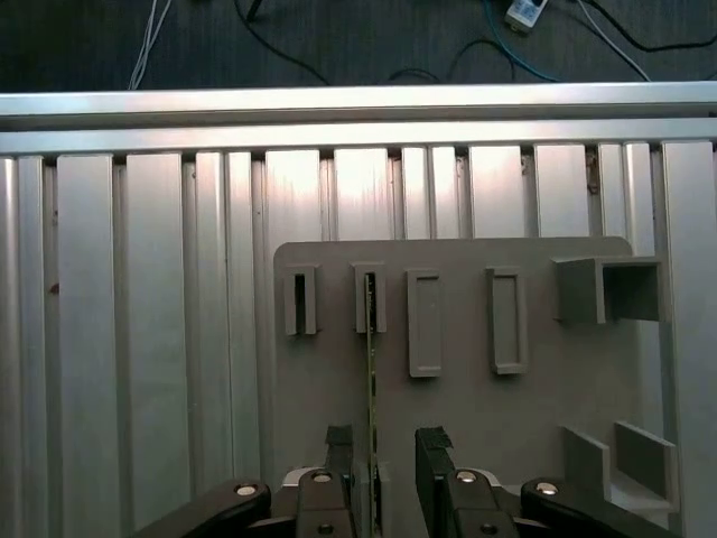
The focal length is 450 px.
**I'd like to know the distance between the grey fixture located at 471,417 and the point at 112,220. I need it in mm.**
Around 233 mm

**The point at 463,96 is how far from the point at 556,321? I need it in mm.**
Around 141 mm

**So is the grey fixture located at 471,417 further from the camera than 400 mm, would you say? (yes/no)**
No

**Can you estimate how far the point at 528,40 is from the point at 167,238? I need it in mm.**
Around 1180 mm

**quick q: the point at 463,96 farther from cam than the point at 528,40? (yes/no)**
No

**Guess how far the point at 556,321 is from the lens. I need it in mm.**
Around 253 mm

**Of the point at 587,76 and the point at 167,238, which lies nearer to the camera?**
The point at 167,238

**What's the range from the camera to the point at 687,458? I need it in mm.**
Around 260 mm

